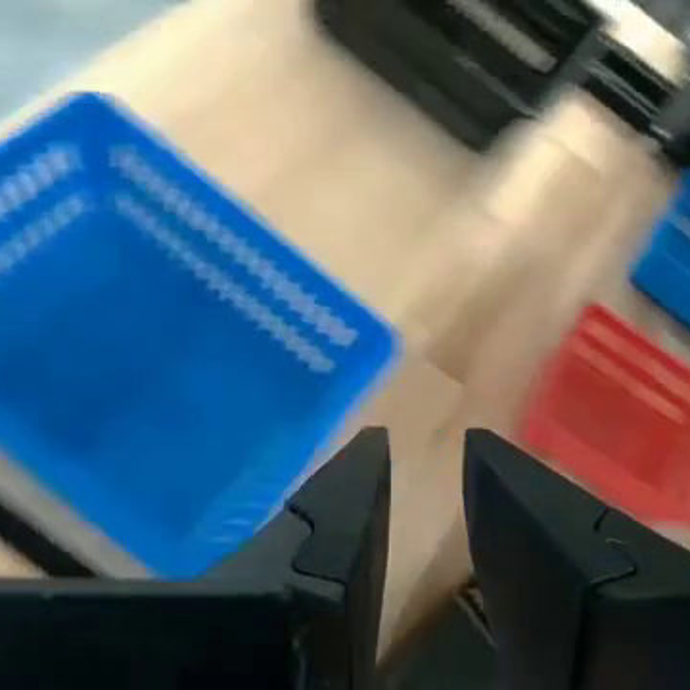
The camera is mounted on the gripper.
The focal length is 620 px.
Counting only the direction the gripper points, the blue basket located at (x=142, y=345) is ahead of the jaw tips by 14.6 centimetres.
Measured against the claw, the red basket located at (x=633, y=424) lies right.
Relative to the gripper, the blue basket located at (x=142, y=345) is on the left.
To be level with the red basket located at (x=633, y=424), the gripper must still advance 36.0 centimetres.
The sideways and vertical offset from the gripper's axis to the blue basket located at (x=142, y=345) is 10.9 centimetres to the left and 3.1 centimetres down.
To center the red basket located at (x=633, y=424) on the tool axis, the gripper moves 19.6 centimetres to the right and 17.5 centimetres down.
